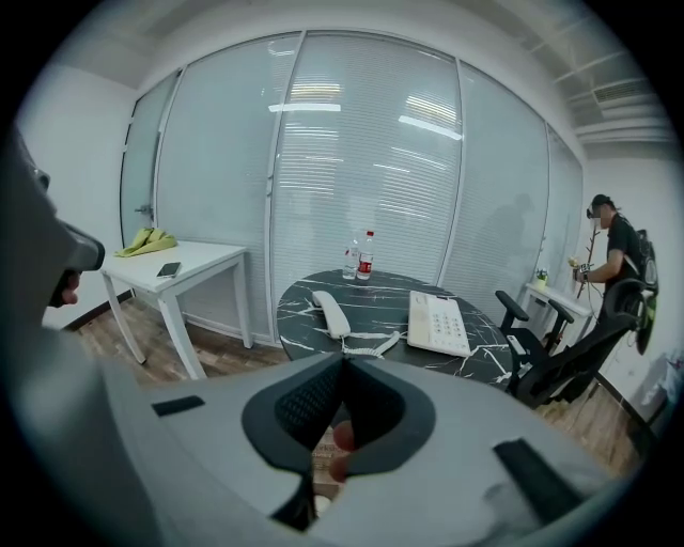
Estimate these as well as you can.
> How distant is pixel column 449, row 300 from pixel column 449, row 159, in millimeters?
Looks like 845 mm.
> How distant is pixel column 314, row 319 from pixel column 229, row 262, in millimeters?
Looks like 637 mm.
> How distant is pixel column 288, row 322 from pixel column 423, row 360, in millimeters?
Looks like 336 mm.
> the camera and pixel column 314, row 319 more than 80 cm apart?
no
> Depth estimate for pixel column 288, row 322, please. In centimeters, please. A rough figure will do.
It's roughly 39 cm from the lens.
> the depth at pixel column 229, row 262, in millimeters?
Its depth is about 741 mm.
